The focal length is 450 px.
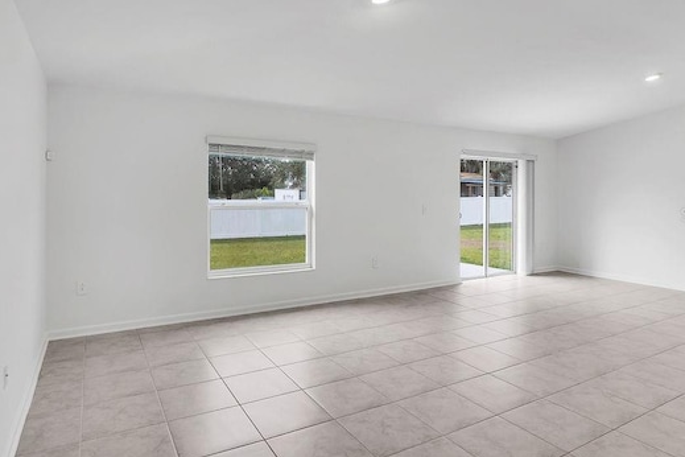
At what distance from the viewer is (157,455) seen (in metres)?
2.23

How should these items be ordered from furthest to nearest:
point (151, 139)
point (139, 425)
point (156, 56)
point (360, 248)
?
point (360, 248), point (151, 139), point (156, 56), point (139, 425)

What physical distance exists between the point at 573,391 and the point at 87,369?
3.38 m

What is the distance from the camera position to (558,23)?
11.2ft

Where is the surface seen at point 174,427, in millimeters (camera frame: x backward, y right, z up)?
(-2493, -928, -1096)

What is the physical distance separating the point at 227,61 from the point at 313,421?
9.12 feet

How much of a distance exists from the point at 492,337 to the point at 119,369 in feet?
10.2

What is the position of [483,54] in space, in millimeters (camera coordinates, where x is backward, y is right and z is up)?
(-3890, 1239, 1528)

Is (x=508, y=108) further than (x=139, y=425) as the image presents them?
Yes

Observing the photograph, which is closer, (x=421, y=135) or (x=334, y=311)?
(x=334, y=311)

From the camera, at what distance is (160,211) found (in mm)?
4305

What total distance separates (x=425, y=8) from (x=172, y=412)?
9.99ft

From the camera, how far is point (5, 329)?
2155 mm

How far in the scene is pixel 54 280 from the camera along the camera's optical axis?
3879 millimetres

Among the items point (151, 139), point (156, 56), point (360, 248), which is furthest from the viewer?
point (360, 248)

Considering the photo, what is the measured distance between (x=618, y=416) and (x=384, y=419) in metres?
1.37

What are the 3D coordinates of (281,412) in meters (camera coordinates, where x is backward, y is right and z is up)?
(-2.67, -0.36, -1.09)

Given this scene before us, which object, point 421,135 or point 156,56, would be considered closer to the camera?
point 156,56

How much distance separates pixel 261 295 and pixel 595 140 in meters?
5.69

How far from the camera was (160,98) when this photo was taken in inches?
168

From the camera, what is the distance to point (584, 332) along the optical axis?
430cm

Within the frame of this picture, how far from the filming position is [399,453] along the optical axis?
2258mm

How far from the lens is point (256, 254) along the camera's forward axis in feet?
16.5
